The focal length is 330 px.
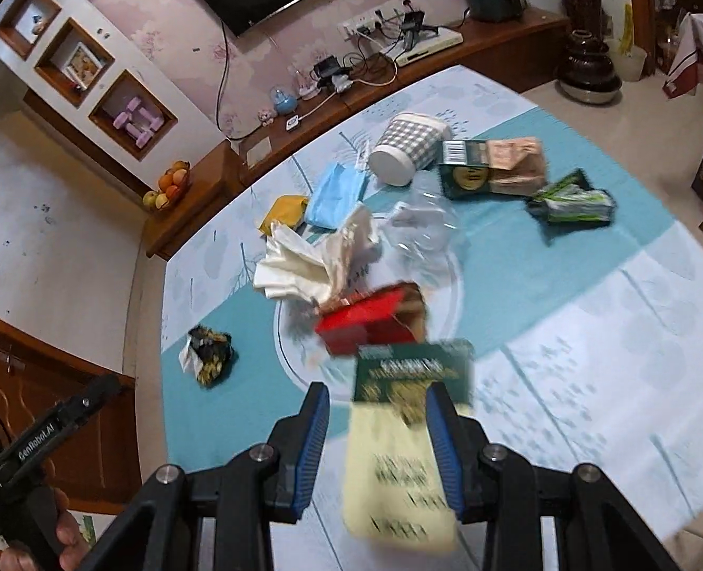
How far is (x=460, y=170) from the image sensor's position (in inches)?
10.91

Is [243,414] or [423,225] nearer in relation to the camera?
[423,225]

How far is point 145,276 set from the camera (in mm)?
2293

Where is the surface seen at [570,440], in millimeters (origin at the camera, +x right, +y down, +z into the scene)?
(148, 104, 164)

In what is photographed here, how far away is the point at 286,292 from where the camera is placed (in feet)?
0.919

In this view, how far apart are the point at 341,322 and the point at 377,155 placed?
183mm

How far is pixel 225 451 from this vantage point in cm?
29.8

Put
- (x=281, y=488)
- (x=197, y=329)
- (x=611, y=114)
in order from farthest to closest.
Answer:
(x=611, y=114), (x=197, y=329), (x=281, y=488)

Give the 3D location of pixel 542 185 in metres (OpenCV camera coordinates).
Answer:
(0.170, -0.095, 0.247)

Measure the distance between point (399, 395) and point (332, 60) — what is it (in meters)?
1.547

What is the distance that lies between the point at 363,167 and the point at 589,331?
320mm

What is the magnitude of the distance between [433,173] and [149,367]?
2.004 meters

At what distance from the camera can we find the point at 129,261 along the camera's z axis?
2.369m

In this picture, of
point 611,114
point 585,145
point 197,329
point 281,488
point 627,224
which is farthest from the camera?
point 611,114

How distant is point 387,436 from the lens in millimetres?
202

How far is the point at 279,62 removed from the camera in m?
1.224

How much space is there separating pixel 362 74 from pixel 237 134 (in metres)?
0.667

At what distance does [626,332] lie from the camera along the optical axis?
0.569 ft

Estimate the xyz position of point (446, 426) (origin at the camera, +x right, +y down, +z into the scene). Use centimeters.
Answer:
(2.8, 4.1, 8.6)

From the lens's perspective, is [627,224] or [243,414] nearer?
[627,224]

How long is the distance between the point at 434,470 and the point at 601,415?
12.5cm

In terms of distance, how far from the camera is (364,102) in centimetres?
112.2

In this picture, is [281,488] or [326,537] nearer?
[281,488]
